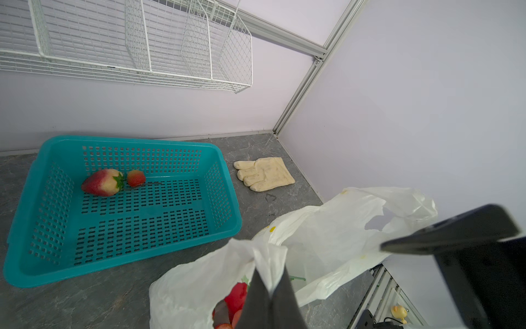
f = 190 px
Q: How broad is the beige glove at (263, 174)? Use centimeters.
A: Roughly 13.6 centimeters.
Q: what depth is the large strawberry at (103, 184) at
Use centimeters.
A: Roughly 40.4 centimeters.
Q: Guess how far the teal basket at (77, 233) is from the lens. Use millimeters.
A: Roughly 372 millimeters.
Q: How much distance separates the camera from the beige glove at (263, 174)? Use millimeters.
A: Roughly 722 millimeters.
